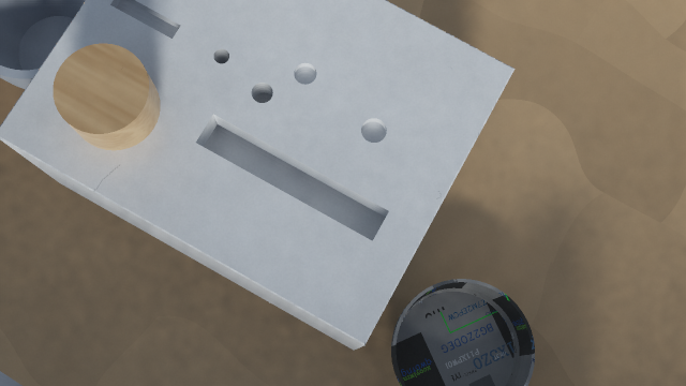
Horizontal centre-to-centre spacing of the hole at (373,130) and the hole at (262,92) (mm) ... 40mm
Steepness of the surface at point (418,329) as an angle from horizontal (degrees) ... 0°
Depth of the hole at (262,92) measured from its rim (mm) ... 11mm
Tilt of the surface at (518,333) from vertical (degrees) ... 6°
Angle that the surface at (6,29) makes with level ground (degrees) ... 78°
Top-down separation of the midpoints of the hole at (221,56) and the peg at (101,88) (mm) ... 40mm
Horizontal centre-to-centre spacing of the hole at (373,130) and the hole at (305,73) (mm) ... 31mm
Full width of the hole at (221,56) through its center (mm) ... 5mm
